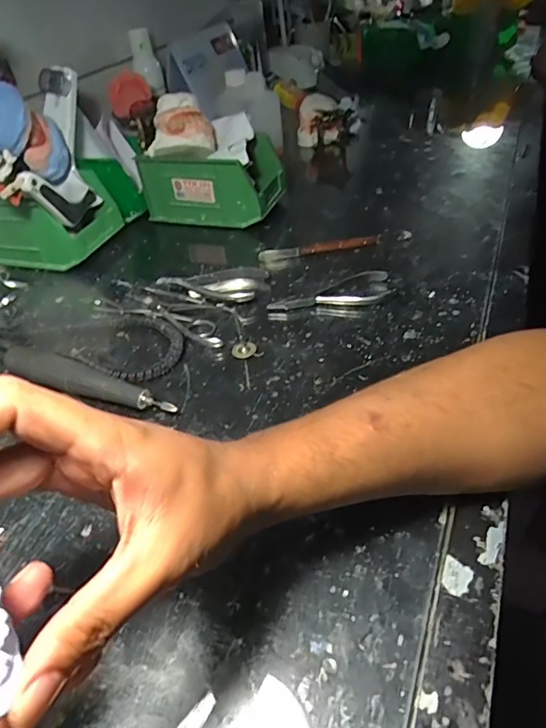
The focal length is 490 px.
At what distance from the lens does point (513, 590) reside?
1.059 m

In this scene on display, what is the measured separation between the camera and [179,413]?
15.25 inches

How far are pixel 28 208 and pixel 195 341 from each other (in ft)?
0.896

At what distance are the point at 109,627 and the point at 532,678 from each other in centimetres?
47.1

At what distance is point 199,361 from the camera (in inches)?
17.24

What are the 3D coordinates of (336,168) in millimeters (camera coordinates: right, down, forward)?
(113, -350, 868)

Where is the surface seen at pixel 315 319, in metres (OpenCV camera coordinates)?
(0.041, -0.043, 0.467)

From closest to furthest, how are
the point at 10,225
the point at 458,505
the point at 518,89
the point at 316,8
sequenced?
the point at 458,505 → the point at 10,225 → the point at 518,89 → the point at 316,8

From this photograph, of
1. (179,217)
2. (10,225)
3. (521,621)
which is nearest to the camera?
(521,621)

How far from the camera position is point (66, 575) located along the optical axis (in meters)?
0.295

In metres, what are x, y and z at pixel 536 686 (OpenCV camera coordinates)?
(0.249, 0.306, 0.459)

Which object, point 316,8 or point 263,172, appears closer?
point 263,172

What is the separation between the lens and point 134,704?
24.1 cm

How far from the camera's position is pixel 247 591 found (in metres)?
0.278

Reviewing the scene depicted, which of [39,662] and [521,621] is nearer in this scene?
[39,662]

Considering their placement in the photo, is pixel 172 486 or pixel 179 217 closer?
pixel 172 486

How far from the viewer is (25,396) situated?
0.169 meters

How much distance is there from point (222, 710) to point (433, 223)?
1.760 ft

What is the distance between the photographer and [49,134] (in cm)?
54.7

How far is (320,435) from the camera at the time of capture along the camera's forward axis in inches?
9.92

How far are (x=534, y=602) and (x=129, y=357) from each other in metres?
1.058

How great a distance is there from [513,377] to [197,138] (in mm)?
481

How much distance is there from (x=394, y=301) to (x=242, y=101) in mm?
498
